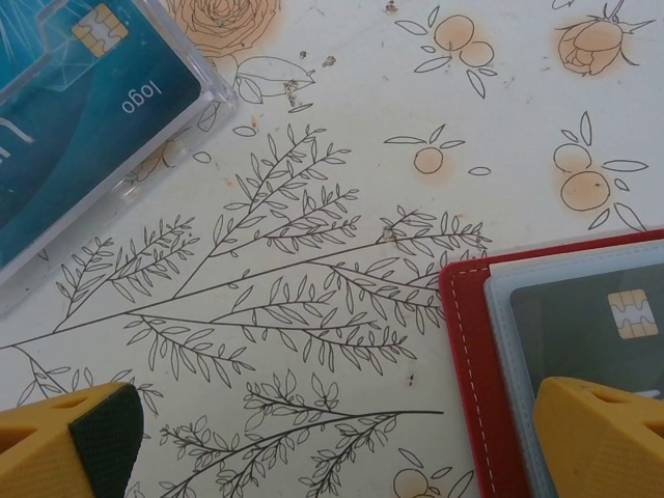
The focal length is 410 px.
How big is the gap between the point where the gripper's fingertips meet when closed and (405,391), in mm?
24

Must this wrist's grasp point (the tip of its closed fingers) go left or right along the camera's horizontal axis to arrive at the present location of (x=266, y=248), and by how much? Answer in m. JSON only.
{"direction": "left", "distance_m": 0.020}

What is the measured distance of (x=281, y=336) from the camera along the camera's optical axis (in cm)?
11.6

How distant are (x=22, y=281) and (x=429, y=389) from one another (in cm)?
12.8

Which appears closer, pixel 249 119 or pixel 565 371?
pixel 565 371

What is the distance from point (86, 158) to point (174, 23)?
5.2 centimetres

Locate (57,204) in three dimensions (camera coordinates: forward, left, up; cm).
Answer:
(12.0, 8.0, 1.3)

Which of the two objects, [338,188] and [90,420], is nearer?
[90,420]

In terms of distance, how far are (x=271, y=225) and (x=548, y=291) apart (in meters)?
0.08

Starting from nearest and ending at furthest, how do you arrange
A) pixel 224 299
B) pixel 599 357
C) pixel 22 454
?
pixel 22 454, pixel 599 357, pixel 224 299

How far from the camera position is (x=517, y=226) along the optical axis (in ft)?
0.37

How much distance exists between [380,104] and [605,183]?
67 millimetres

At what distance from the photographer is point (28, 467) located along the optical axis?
62 mm

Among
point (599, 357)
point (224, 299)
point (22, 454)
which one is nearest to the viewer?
point (22, 454)

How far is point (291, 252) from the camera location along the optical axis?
0.392 feet

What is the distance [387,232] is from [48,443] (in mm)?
88

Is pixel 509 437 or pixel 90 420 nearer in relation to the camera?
pixel 90 420

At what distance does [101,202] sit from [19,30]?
5.0 centimetres

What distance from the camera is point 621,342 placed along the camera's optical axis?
98 mm

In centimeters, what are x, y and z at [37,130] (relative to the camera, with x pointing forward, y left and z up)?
(10.9, 7.8, 3.2)

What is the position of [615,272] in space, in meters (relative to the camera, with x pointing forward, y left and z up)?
(0.102, -0.073, -0.006)

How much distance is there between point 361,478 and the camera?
0.11 m

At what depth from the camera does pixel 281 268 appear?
0.391 feet

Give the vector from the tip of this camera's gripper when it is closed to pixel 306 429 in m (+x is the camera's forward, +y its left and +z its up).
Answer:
(0.017, 0.008, -0.014)

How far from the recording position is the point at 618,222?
10.8cm

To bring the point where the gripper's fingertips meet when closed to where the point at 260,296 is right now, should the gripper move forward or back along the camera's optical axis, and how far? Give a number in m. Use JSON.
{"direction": "forward", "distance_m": 0.025}

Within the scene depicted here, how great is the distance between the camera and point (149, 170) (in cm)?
13.1
